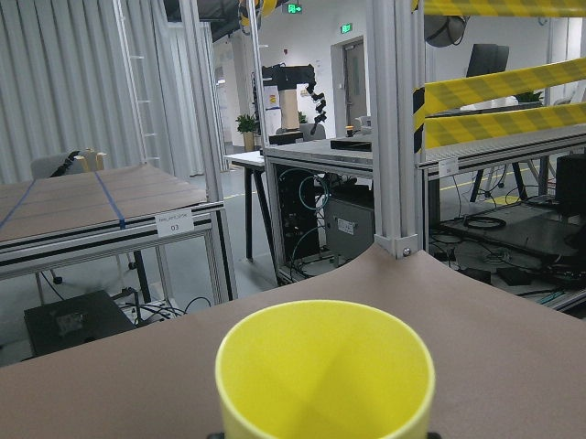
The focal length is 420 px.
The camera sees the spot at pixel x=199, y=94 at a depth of 949 millimeters.
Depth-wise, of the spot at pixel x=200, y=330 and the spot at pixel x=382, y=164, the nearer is the spot at pixel x=200, y=330.
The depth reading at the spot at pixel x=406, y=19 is 398 millimeters.
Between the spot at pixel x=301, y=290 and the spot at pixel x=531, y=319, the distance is 195 millimeters.
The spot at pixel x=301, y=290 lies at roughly 413 millimeters from the camera.
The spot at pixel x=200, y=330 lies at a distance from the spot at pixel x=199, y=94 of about 713 millimeters.
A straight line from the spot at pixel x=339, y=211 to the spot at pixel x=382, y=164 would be 1819 millimeters long.
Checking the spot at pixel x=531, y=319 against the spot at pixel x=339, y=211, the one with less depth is the spot at pixel x=531, y=319.
